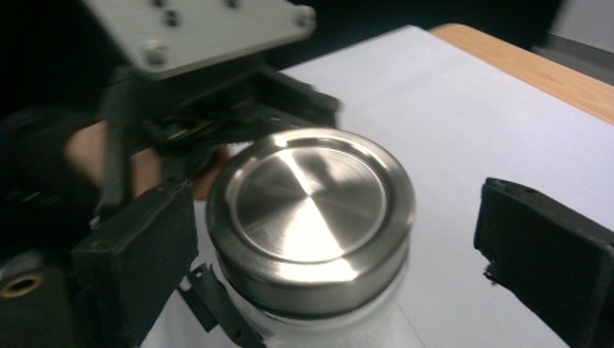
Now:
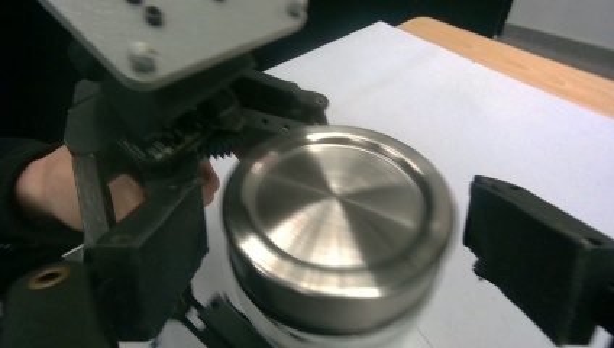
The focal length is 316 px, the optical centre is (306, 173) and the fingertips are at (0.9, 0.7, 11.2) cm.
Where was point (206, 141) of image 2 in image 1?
[219, 128]
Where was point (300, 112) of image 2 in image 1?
[313, 112]
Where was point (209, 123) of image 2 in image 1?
[223, 113]
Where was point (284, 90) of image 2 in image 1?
[298, 91]
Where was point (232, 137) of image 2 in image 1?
[244, 127]
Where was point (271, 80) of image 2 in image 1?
[285, 80]
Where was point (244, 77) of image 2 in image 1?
[259, 74]
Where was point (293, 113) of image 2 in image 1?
[306, 113]
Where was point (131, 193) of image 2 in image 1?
[154, 165]
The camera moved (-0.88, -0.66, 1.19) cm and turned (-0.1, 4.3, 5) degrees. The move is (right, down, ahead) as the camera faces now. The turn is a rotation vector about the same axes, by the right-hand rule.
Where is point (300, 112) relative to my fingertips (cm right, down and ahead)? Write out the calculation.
Same point in image 1: (313, 112)
Lens distortion: small
Without the rotation = (313, 112) rotated by (0.1, -4.3, -5) degrees = (284, 112)
Disparity in x = 284 - 300 = -16 px
Pixels from centre = 284 - 306 = -22 px
Depth = (focal length * move right - pixels from centre * move ahead) / disparity = (316 * (-0.88) - (-22) * 1.19) / (-16) = (-278.08 - (-26.18)) / (-16) = -251.9 / (-16) = 15.7 cm
Right of the camera = (x - centre x) * depth / focal length = (300 - 306) * 15.7 / 316 = -0.3 cm
Down from the camera = (y - centre y) * depth / focal length = (112 - 173) * 15.7 / 316 = -3.0 cm
Offset = (right, down, depth) - fingertips = (-0.3, -3.0, 15.7) - (0.9, 0.7, 11.2) = (-1.2, -3.7, 4.5) cm
Between the fingers? no
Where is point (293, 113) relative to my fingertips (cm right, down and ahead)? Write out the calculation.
Same point in image 1: (306, 113)
Lens distortion: small
Without the rotation = (306, 113) rotated by (0.1, -4.3, -5) degrees = (277, 113)
Disparity in x = 277 - 293 = -16 px
Pixels from centre = 277 - 306 = -29 px
Depth = (focal length * move right - pixels from centre * move ahead) / disparity = (316 * (-0.88) - (-29) * 1.19) / (-16) = (-278.08 - (-34.51)) / (-16) = -243.57 / (-16) = 15.2 cm
Right of the camera = (x - centre x) * depth / focal length = (293 - 306) * 15.2 / 316 = -0.6 cm
Down from the camera = (y - centre y) * depth / focal length = (113 - 173) * 15.2 / 316 = -2.9 cm
Offset = (right, down, depth) - fingertips = (-0.6, -2.9, 15.2) - (0.9, 0.7, 11.2) = (-1.5, -3.6, 4.0) cm
Between the fingers? no
